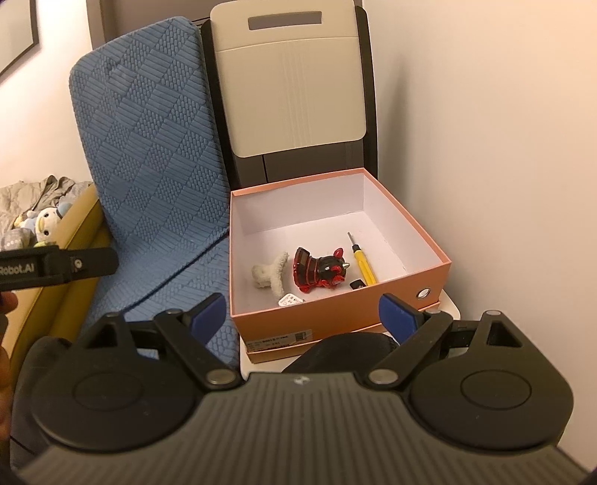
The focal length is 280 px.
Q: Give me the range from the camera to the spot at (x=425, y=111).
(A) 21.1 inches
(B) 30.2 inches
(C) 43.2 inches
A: (A) 21.1 inches
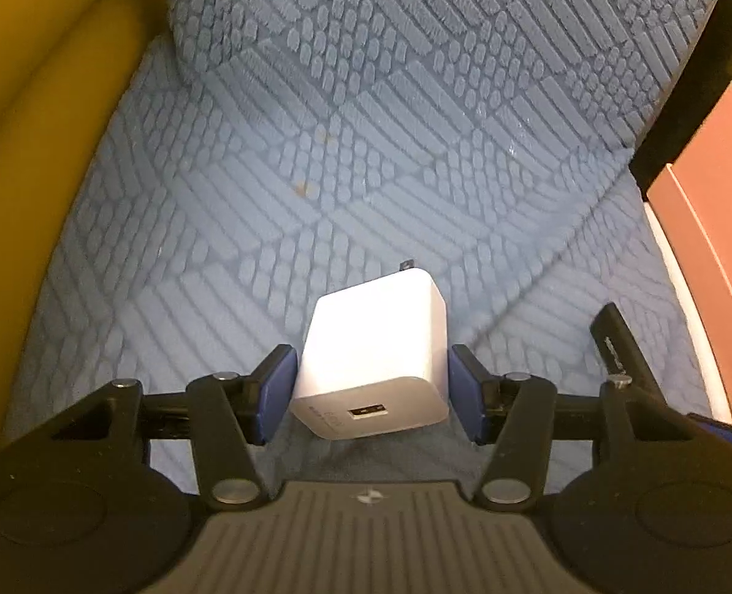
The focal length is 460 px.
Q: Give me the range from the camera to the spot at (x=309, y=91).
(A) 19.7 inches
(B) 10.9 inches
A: (B) 10.9 inches
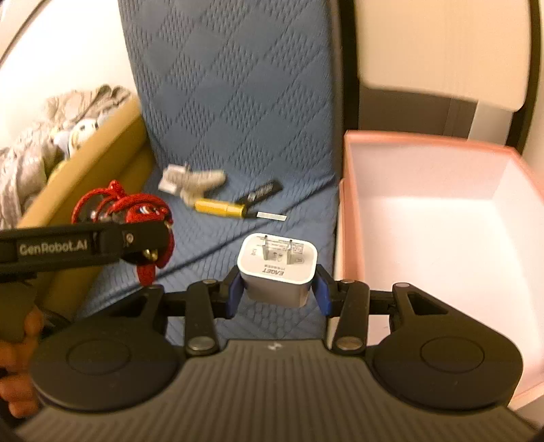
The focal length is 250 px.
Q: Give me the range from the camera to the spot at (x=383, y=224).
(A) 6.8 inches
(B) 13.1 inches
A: (B) 13.1 inches
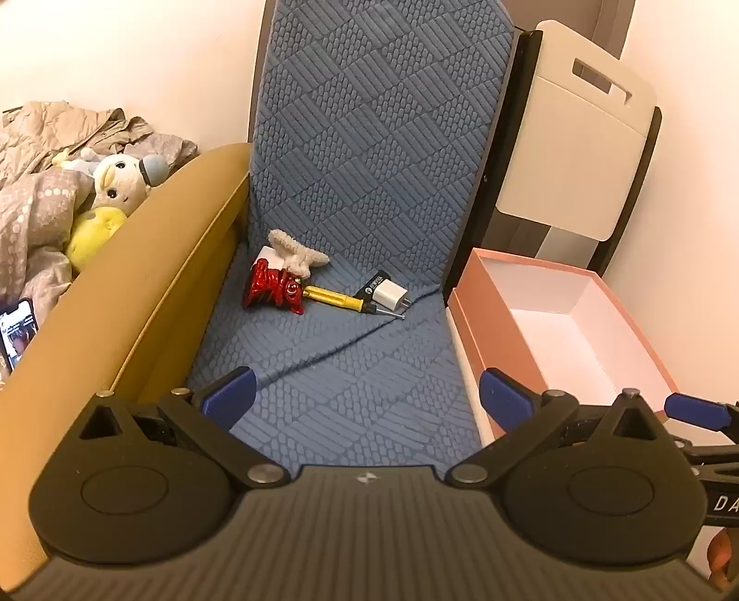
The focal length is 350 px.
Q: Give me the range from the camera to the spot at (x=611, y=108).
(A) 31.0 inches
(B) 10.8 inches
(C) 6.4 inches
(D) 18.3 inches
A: (D) 18.3 inches
